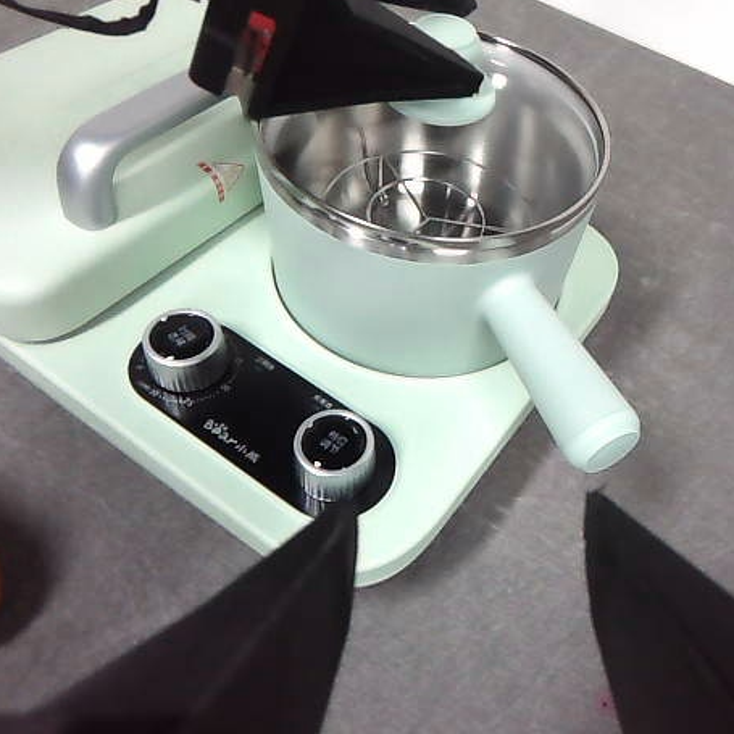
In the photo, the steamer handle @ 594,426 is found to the right of the gripper.
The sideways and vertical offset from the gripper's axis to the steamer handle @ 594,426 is 45 millimeters right and 53 millimeters down.
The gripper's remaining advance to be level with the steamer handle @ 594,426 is 134 millimeters.
